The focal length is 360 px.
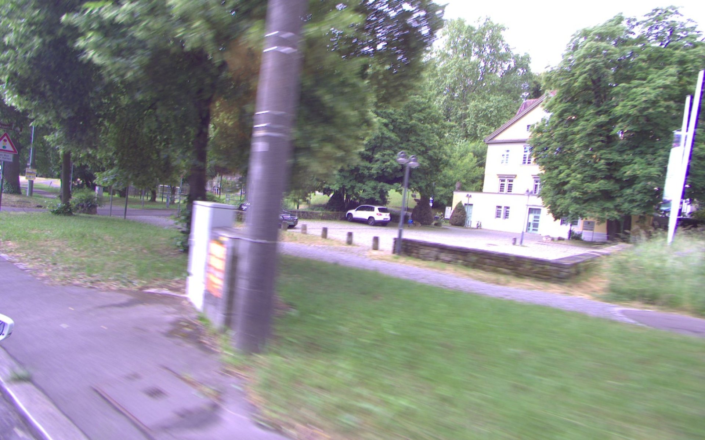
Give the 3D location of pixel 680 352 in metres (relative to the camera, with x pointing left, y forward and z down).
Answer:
(-4.09, 4.53, 1.47)

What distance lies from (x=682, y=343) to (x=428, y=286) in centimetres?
437

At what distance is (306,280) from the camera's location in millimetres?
6665

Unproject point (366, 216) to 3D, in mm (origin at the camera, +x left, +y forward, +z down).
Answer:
(-1041, 30586, -1125)

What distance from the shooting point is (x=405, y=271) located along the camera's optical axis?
10400 mm

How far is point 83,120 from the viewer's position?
27.6 ft

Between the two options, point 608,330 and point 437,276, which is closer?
point 608,330

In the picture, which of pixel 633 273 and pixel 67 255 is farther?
pixel 633 273

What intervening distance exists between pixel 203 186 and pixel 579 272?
10999 mm

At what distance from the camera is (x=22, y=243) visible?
821cm

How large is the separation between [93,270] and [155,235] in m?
7.01

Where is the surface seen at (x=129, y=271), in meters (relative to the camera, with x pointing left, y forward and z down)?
(3.81, 6.13, 0.69)

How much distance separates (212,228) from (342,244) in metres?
11.3

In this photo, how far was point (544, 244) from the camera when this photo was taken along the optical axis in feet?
89.7

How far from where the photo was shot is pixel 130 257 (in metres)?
7.56

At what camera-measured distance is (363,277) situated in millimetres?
8106

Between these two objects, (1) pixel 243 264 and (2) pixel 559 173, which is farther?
(2) pixel 559 173

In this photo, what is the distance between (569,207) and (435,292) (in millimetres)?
23368

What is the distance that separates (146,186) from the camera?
37.1 ft

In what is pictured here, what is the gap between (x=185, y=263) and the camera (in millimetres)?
7313

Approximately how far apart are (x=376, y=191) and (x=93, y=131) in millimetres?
22698

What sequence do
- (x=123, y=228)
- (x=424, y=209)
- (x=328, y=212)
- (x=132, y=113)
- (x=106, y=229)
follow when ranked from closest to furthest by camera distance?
(x=132, y=113) → (x=106, y=229) → (x=123, y=228) → (x=328, y=212) → (x=424, y=209)

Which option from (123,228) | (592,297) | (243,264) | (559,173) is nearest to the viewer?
(243,264)
